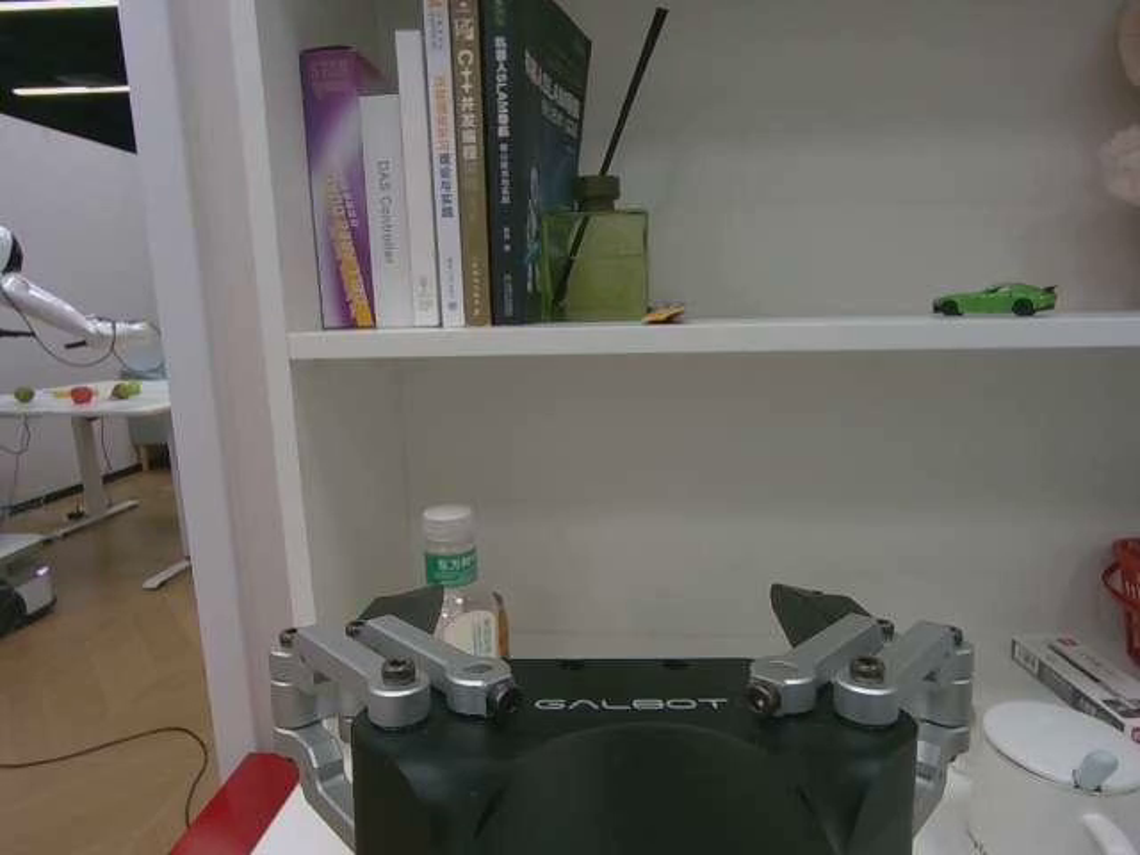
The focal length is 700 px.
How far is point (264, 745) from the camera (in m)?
0.825
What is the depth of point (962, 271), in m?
0.670
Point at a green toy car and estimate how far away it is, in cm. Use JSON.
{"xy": [1010, 298], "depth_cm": 51.2}
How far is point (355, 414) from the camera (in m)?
0.611
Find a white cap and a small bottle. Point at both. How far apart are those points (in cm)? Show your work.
White cap: at (449, 524), depth: about 53.5 cm
Small bottle: at (472, 615), depth: about 54.2 cm
Gap across the image: about 7.3 cm
Depth gap = 54.2 - 53.5 = 0.7 cm
Total distance = sqrt(gap across the image^2 + depth gap^2) = sqrt(7.3^2 + 0.7^2) = 7.3 cm
